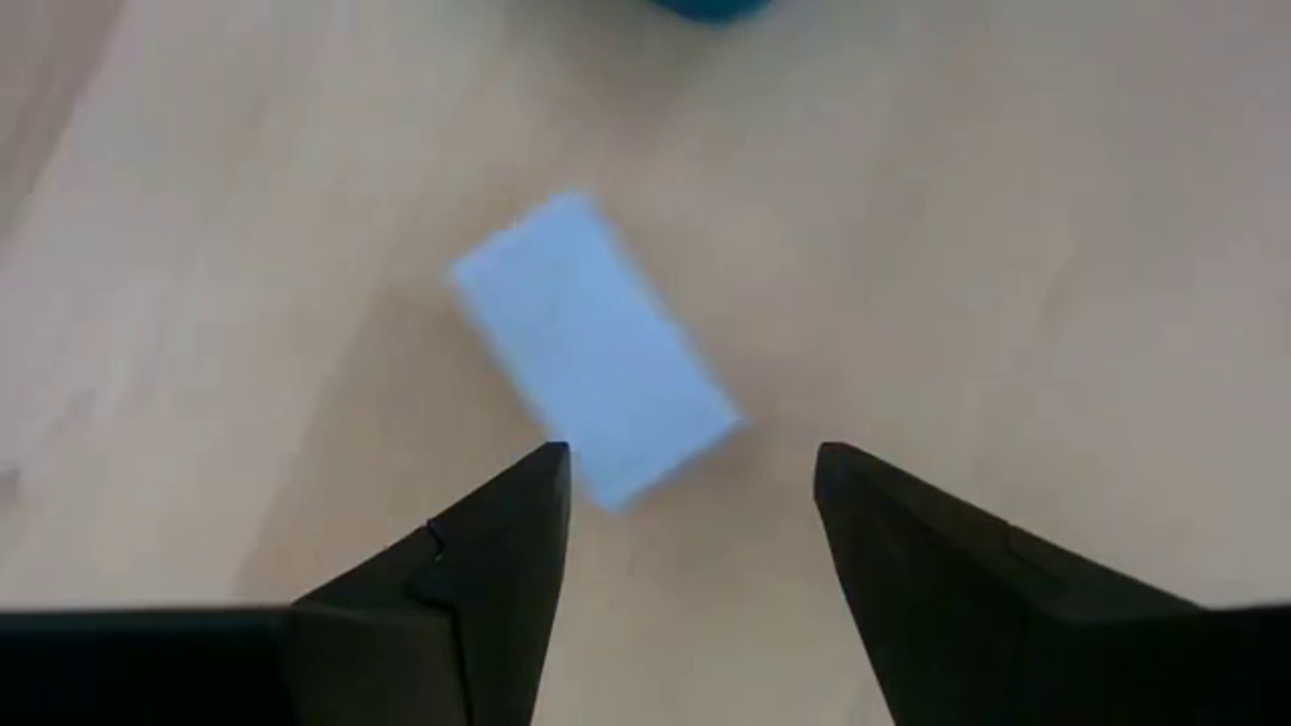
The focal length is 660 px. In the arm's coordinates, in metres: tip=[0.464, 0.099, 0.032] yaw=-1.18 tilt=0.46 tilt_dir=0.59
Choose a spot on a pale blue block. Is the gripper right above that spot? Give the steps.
Pale blue block: pixel (620, 392)
Spot straight below the gripper: (706, 456)
Gap right in the picture ~ -0.018 m
Gap up in the picture ~ 0.014 m
Picture right, in the arm's axes = (cos(yaw), sin(yaw)) = (cos(-1.18), sin(-1.18)) = (0.381, -0.925)
Picture up, in the arm's axes = (-sin(yaw), cos(yaw)) = (0.925, 0.381)
Move = gap right * picture right + gap up * picture up = -0.018 * (0.381, -0.925) + 0.014 * (0.925, 0.381) = (0.006, 0.022) m
New position = tip + move = (0.464, 0.099) + (0.006, 0.022) = (0.470, 0.121) m
Distance to move = sqrt(0.006**2 + 0.022**2) = 0.023 m
Lined up (within 0.02 m)? 0.023 >= 0.02, so no
